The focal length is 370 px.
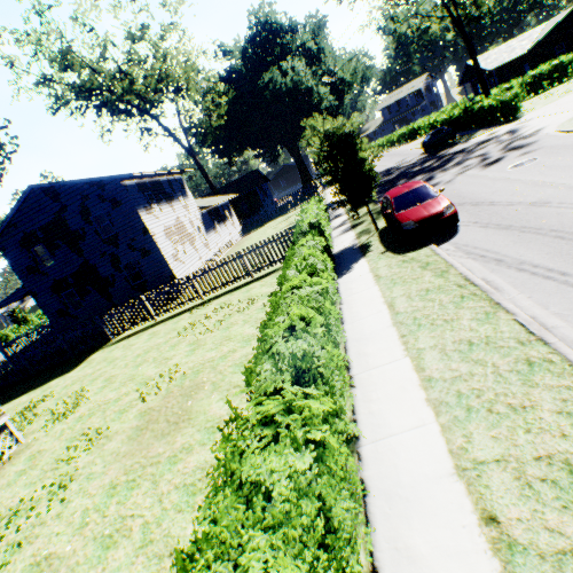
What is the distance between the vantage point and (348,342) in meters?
8.26

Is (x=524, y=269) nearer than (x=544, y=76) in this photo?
Yes

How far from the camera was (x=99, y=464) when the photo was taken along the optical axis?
8.72 meters

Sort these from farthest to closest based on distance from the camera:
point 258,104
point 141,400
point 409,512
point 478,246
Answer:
1. point 258,104
2. point 141,400
3. point 478,246
4. point 409,512

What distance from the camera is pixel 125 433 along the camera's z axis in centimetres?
956

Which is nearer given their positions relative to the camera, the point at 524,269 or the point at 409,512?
the point at 409,512

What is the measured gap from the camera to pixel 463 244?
10565 mm

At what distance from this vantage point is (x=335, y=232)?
795 inches

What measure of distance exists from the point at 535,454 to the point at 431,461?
113 centimetres

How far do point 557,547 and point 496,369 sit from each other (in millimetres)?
2548

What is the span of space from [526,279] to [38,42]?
4397cm

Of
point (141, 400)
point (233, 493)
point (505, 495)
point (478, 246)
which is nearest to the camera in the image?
point (233, 493)

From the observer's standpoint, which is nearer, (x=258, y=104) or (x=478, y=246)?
(x=478, y=246)

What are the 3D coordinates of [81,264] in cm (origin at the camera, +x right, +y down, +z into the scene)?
(-1365, -154, 2473)

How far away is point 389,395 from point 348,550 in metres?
2.94

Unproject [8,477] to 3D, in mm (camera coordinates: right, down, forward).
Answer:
(-7742, 5303, 10511)

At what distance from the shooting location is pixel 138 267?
24.4 meters

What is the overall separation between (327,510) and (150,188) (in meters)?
26.0

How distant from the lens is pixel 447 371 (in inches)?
231

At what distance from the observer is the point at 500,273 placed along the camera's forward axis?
813 cm

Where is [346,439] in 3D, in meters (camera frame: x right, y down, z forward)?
(0.87, 2.19, 5.33)

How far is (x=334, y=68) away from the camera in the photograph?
54.7 meters

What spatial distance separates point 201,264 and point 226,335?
1701 centimetres
